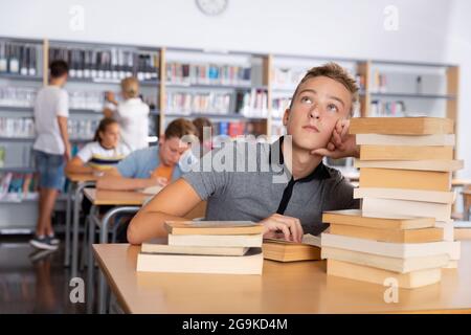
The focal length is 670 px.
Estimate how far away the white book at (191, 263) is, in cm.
136.8
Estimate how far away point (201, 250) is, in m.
1.379
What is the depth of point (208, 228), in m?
1.385
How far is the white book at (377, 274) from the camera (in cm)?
134.3
